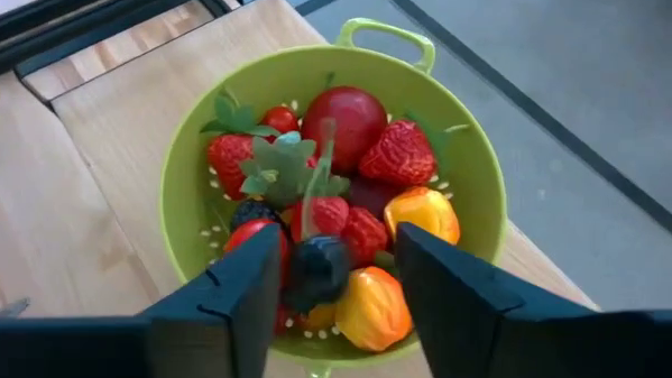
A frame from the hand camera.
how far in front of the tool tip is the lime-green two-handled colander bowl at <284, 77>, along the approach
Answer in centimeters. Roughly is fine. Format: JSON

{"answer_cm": 11}

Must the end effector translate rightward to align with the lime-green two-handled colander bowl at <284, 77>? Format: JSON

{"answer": false}

